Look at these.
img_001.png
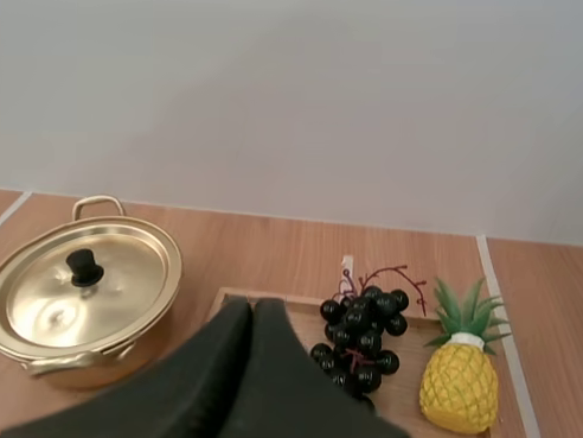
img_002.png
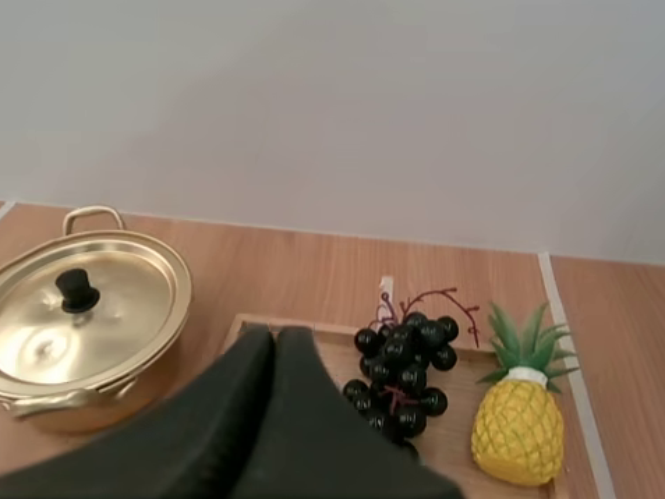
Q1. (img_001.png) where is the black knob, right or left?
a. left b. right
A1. a. left

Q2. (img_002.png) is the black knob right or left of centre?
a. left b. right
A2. a. left

